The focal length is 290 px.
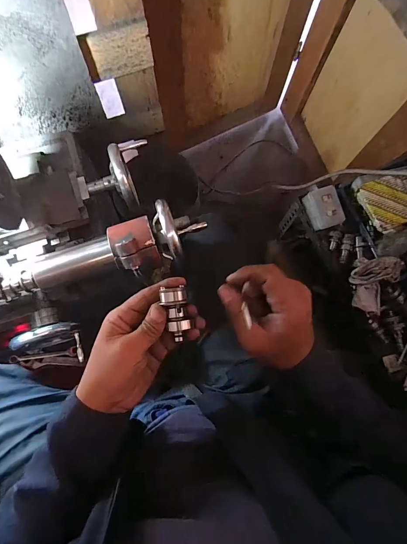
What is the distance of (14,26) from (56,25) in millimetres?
70

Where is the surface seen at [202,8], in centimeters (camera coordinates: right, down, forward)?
(-0.3, -70.5, 78.3)

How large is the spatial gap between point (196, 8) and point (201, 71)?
0.688 feet

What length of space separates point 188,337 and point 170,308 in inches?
1.48

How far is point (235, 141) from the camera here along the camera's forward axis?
135.4 centimetres

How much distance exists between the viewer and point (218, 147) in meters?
1.33

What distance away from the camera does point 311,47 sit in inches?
39.18

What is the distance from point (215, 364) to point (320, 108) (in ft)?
3.42

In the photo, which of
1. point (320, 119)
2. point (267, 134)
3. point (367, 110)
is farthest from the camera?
point (267, 134)

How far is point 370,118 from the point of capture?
90.0 centimetres

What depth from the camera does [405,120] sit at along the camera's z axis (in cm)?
72.7

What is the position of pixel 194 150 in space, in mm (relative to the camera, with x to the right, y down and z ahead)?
(-38, -536, 1289)

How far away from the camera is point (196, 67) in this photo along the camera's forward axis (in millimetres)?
963

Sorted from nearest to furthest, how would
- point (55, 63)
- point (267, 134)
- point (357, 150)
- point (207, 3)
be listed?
1. point (55, 63)
2. point (207, 3)
3. point (357, 150)
4. point (267, 134)

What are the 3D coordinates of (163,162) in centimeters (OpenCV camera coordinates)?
(-13.1, -35.6, 95.1)

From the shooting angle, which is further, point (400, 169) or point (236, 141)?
point (236, 141)

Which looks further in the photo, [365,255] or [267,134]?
[267,134]

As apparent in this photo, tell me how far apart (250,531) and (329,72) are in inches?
47.64

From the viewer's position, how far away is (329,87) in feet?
3.30

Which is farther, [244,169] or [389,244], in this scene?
[244,169]

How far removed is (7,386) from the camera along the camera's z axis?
20.07 inches

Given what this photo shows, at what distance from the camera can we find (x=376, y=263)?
607 millimetres

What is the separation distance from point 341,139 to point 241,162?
0.39 meters
